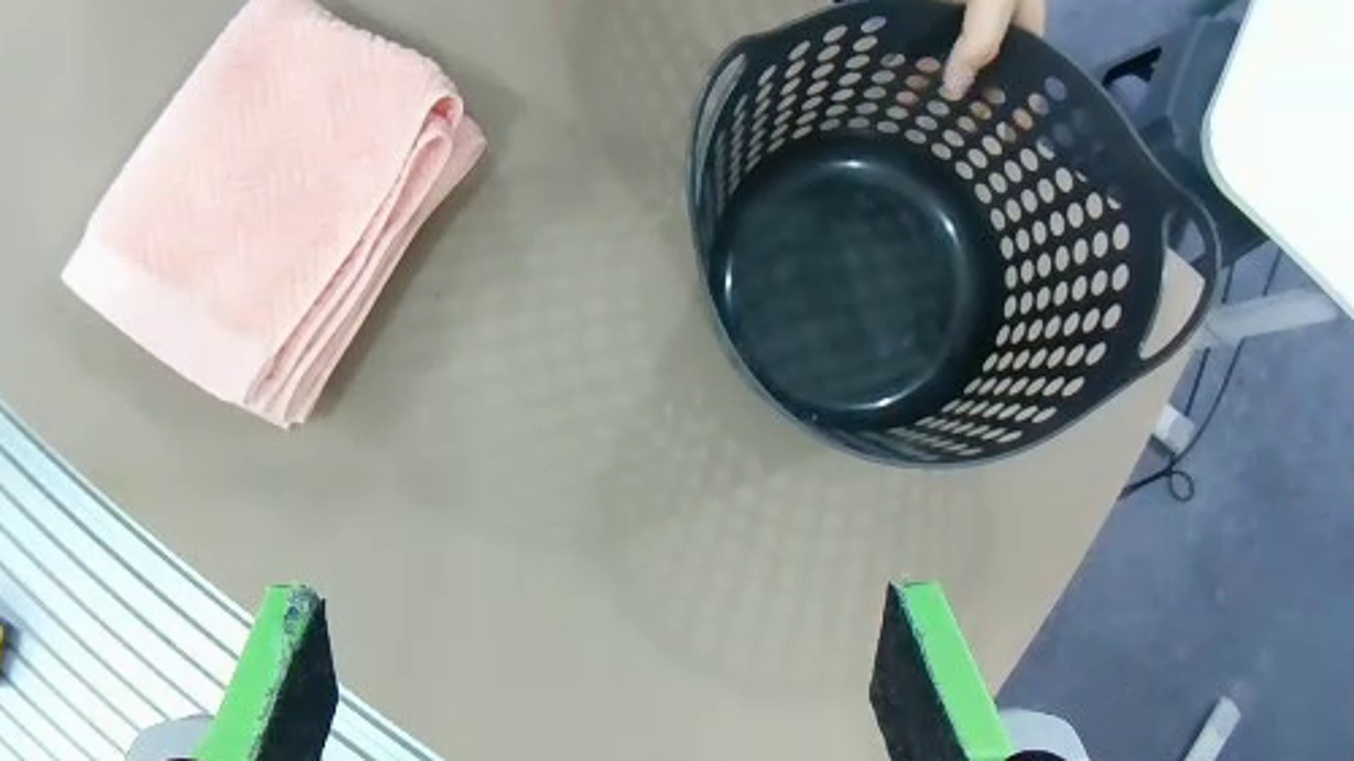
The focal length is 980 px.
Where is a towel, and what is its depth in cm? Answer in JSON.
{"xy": [245, 242], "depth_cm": 61.7}
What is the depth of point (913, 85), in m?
0.56
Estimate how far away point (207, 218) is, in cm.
61.7
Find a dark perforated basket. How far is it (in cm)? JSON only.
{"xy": [930, 266], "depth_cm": 65.3}
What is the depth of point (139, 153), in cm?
62.4
